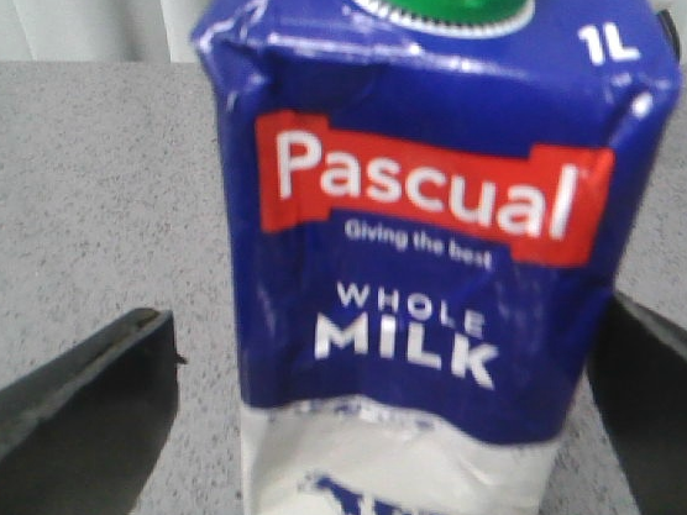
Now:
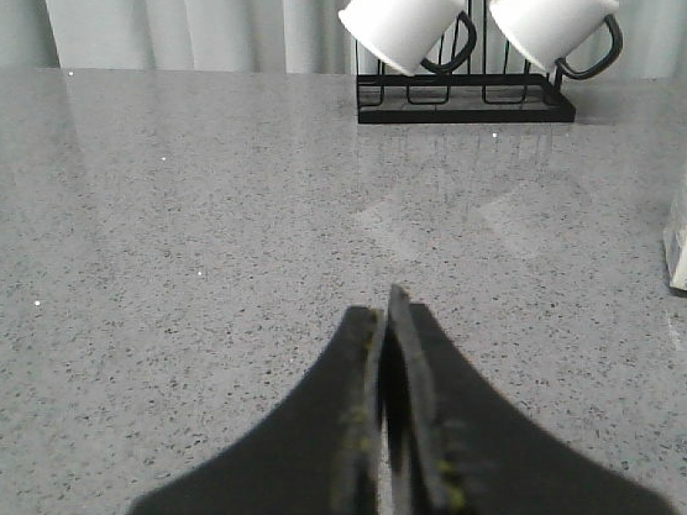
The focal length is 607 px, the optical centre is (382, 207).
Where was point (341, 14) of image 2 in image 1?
hidden
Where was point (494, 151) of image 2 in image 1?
hidden
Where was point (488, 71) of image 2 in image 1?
hidden
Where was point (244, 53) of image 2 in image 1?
[105, 38]
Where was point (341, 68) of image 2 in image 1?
hidden
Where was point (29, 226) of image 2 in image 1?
out of view
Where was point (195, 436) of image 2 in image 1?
out of view
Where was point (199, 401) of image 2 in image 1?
out of view
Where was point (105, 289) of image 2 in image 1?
out of view
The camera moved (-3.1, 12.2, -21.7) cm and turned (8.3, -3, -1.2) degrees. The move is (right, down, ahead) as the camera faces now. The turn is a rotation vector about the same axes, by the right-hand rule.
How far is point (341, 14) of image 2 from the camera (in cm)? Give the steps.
Same point in image 1: hidden, so can't triangulate
Estimated depth ≈ 56.7 cm
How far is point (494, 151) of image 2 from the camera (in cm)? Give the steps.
Same point in image 1: hidden, so can't triangulate
Estimated depth ≈ 55.9 cm
